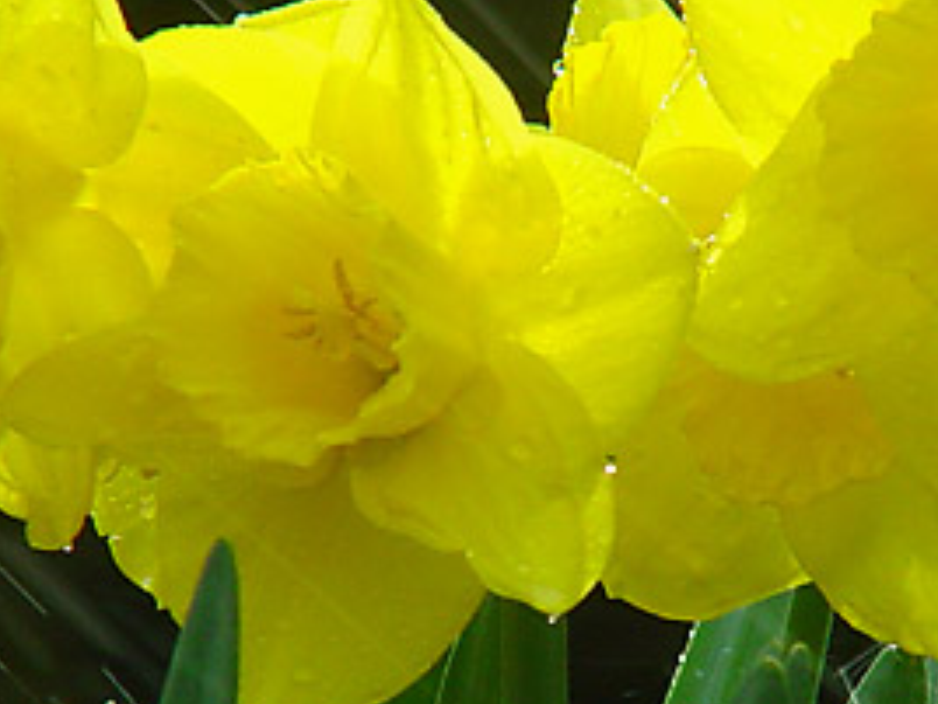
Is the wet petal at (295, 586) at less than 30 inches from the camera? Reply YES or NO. YES
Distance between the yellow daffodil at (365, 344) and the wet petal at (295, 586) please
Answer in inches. Somewhere around 1.2 inches.
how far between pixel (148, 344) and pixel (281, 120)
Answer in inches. Estimated: 1.4 inches.
